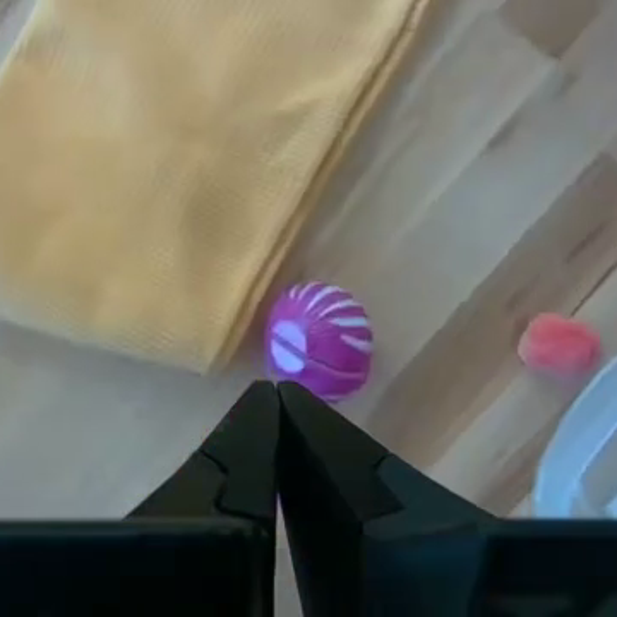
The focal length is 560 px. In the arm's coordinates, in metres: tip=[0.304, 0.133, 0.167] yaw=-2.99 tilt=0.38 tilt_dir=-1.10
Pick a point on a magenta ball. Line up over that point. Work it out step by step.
Magenta ball: pixel (319, 336)
Going straight down, the gripper lands at: (297, 360)
Offset right in the picture ≈ 0.009 m
Offset up in the picture ≈ 0.011 m
Picture right, in the arm's axes = (cos(yaw), sin(yaw)) = (cos(-2.99), sin(-2.99)) = (-0.989, -0.151)
Picture up, in the arm's axes = (-sin(yaw), cos(yaw)) = (0.151, -0.989)
Move = offset right · picture right + offset up · picture up = 0.009 · (-0.989, -0.151) + 0.011 · (0.151, -0.989) = (-0.007, -0.012) m
New position = tip + move = (0.304, 0.133) + (-0.007, -0.012) = (0.297, 0.121) m
Length of the move = √((-0.007)² + (-0.012)²) = 0.014 m
Lined up to begin with (within 0.02 m)? 0.014 < 0.02, so yes
